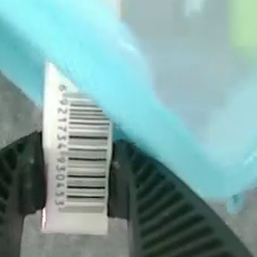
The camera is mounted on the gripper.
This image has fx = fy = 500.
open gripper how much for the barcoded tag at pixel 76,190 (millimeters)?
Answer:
17 mm
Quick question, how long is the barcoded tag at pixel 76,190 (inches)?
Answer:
1.4 in
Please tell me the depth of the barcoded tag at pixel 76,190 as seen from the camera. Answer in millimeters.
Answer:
127 mm
